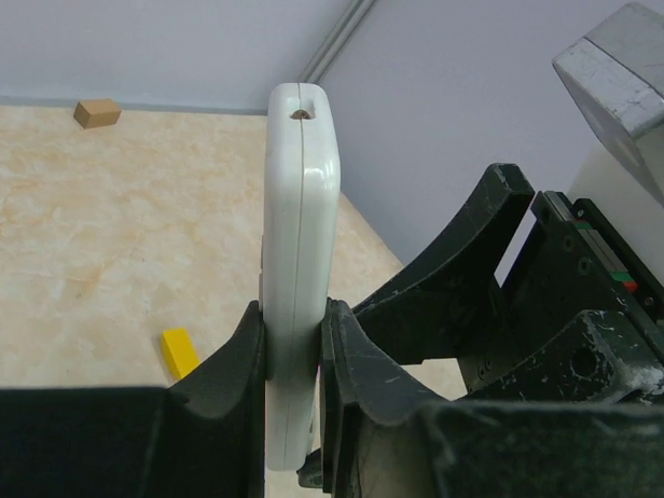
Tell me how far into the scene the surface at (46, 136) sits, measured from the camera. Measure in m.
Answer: 0.520 meters.
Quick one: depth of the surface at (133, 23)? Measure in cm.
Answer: 57.4 centimeters.
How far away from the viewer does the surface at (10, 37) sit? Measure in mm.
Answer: 484 millimeters.
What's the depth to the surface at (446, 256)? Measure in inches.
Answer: 7.3 inches.
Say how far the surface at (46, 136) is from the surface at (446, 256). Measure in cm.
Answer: 52.1 centimeters.
